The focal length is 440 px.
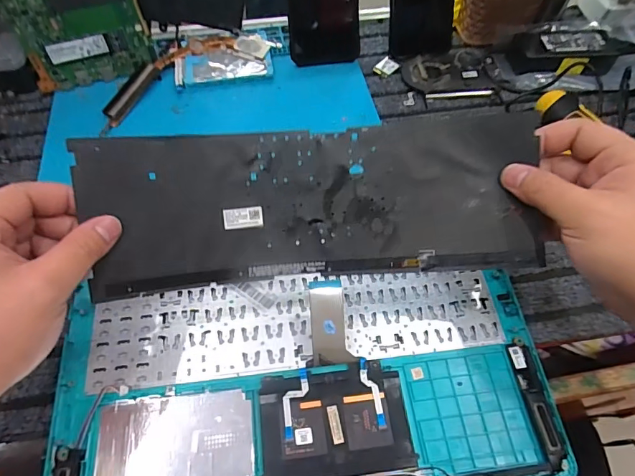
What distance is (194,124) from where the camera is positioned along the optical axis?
1.546 ft

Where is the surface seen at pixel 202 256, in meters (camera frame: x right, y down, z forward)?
(-0.084, 0.014, 0.320)

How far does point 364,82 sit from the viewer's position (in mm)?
508

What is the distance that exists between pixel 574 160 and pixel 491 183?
5.8cm

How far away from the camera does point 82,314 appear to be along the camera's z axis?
1.158 ft

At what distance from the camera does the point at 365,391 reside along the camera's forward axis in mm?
325

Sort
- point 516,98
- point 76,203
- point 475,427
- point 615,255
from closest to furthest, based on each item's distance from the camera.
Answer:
point 615,255 < point 76,203 < point 475,427 < point 516,98

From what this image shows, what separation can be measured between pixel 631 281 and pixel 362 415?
7.55 inches

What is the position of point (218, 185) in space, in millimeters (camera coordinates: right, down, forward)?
(-71, -38, 317)

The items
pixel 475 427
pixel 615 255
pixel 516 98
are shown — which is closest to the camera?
pixel 615 255

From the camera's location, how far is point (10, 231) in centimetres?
25.6

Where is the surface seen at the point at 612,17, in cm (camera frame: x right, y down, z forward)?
(37.3, -27.9, 55.6)

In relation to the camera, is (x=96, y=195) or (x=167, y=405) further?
(x=167, y=405)

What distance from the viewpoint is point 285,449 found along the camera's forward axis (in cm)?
30.7

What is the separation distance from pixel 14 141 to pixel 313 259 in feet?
1.182

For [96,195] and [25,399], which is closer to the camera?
[96,195]

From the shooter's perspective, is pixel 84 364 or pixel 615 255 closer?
pixel 615 255

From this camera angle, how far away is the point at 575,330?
13.95 inches

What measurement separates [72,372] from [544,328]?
0.371 metres

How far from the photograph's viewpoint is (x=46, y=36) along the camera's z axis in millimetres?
460

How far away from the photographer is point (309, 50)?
0.514 metres

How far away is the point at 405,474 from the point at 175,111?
409 millimetres

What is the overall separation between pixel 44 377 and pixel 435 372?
297 millimetres
